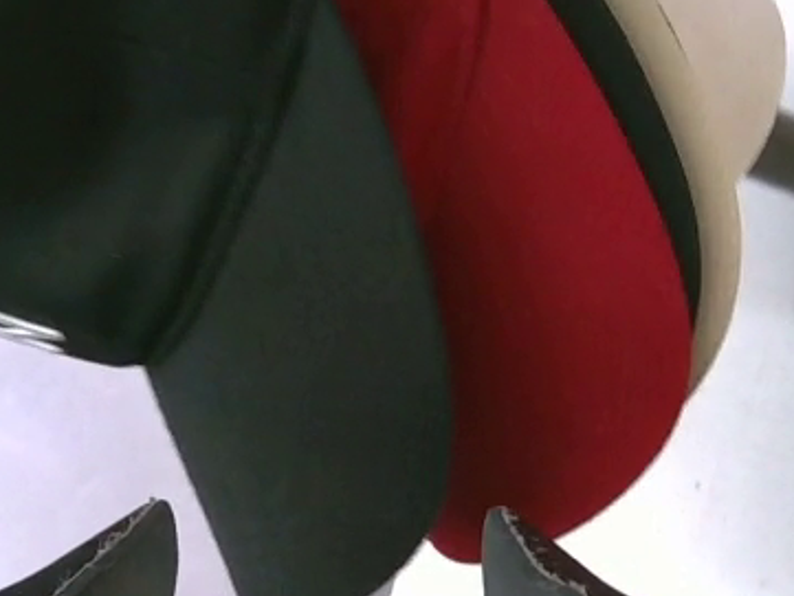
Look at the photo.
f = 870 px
How far is the cap fabric seen at [71, 115] laterally from where the fingertips are? Tell me briefly. Answer: 51 millimetres to the left, more or less.
What's the left-right separation from the fingertips to the black brim seen at [302, 390]? Tell me briefly. Answer: Estimate: 7 millimetres to the left.
Advance the TCP 20 millimetres along its approach direction: would it remain short of the black brim seen at [302, 390]? Answer: Yes
What's the forward offset of the cap fabric seen at [71, 115] from the fingertips along the tool axis? Tell me briefly. Answer: Close to 72 millimetres.
